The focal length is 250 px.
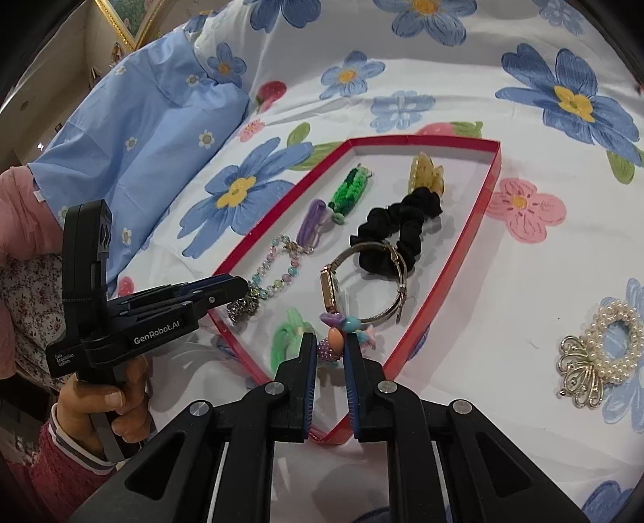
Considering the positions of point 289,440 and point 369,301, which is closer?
point 289,440

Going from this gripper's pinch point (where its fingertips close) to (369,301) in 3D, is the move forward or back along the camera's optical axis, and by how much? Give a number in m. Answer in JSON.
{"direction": "forward", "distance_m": 0.049}

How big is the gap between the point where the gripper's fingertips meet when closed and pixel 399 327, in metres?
0.052

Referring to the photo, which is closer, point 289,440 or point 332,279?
point 289,440

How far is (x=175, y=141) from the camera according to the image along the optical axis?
0.482 metres

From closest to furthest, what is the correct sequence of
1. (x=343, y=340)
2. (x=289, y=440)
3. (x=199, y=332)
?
(x=289, y=440) < (x=343, y=340) < (x=199, y=332)

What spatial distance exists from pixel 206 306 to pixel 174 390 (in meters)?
0.072

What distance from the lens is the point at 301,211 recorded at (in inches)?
11.30

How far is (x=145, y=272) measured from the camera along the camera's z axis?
0.387 m

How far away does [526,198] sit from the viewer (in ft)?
0.522

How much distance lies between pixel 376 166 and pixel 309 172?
0.085 metres

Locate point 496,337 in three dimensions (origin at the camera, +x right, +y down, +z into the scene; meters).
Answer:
(0.103, 0.037, 0.122)

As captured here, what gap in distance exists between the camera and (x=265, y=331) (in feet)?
0.681

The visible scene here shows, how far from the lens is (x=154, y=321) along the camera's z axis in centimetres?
12.0

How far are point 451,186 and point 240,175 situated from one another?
372 millimetres

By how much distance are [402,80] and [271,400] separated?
19.05 inches

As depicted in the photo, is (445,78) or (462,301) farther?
(445,78)

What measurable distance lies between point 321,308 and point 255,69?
2.173 feet

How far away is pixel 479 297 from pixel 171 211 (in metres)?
0.622

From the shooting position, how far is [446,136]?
0.216m

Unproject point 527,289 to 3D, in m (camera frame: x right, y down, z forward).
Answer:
(0.134, 0.009, 0.127)

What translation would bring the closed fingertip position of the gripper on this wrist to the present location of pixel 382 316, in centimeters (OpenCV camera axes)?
(3.5, -1.1, 2.7)

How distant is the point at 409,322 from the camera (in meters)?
0.152

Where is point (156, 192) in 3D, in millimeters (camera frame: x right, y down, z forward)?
(-422, -207, 482)

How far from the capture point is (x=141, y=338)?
11.1 cm

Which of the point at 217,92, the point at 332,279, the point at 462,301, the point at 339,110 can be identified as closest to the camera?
the point at 462,301

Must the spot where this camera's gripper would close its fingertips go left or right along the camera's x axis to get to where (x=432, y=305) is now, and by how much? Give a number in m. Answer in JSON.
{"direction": "right", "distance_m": 0.059}
